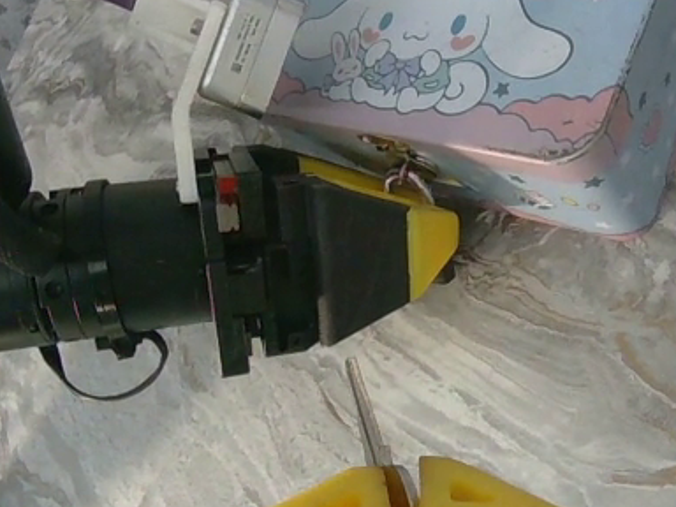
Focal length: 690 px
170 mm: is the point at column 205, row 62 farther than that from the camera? yes
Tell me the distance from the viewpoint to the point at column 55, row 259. approximately 229 mm
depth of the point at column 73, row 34 approximately 608 mm
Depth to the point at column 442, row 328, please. approximately 288 mm
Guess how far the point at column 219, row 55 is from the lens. approximately 228 mm
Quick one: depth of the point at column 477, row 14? approximately 236 mm
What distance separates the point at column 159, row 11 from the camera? approximately 242 mm
